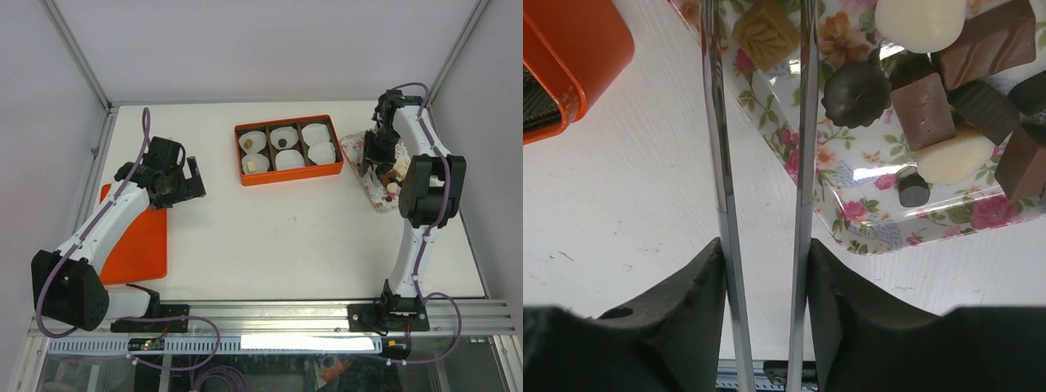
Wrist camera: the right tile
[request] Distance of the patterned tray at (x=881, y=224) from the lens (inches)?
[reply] 9.4 in.
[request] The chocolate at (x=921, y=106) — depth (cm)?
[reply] 15.8 cm.
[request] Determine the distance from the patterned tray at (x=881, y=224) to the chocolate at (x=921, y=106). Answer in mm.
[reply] 100 mm.
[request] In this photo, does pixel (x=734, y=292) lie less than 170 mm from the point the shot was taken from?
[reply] Yes.
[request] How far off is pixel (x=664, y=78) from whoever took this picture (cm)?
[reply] 17.6 cm.
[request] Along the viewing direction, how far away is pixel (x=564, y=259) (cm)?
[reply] 30.7 cm.
